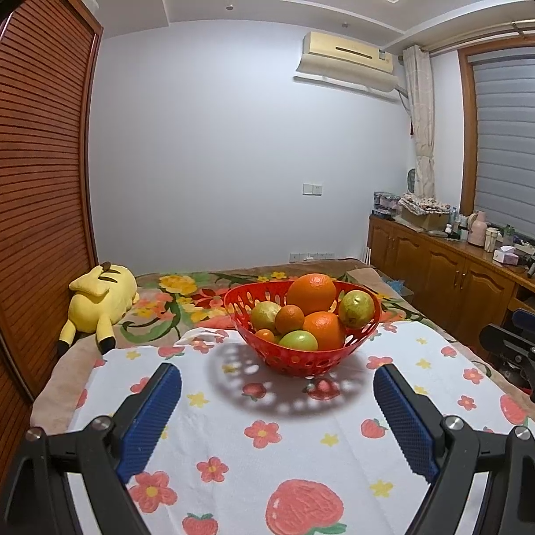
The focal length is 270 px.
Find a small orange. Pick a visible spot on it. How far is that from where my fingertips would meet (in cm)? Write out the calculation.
Where the fingertips would meet: at (277, 363), depth ≈ 13.1 cm
Small orange: at (289, 319), depth ≈ 38.3 cm
Forward = object depth - fingertip depth = 38.3 - 13.1 = 25.2 cm
Right of the fingertips ≈ 1.6 cm
Down from the fingertips ≈ 0.3 cm
Straight-line distance = √(forward² + right² + down²) = √(25.2² + 1.6² + 0.3²) = 25.3 cm
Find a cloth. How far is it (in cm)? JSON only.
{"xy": [267, 472], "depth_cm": 24.9}
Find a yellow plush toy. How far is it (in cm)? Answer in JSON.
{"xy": [105, 293], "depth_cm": 85.4}
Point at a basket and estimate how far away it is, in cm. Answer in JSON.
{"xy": [240, 300], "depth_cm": 45.9}
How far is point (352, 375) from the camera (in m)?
0.403
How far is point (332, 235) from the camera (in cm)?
237.1
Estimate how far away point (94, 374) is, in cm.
35.2
